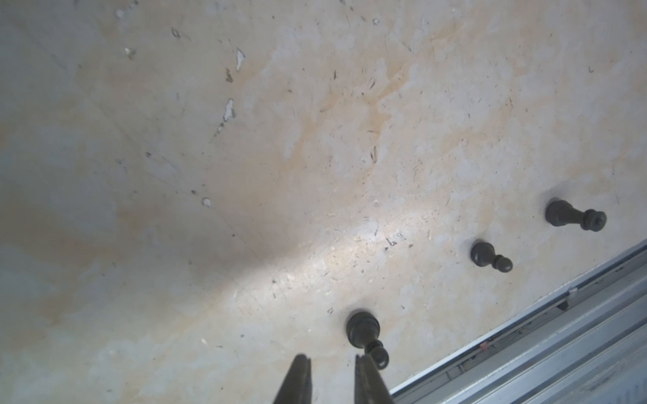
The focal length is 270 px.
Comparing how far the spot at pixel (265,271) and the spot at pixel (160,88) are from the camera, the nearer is the spot at pixel (160,88).
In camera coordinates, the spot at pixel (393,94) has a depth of 14.3 cm.
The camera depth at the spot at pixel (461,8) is 14.3 cm.
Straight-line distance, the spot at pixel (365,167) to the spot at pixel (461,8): 9.3 cm.
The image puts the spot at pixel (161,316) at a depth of 13.4 cm.
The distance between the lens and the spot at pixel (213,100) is 12.3 cm.
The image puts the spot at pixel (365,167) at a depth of 14.6 cm.
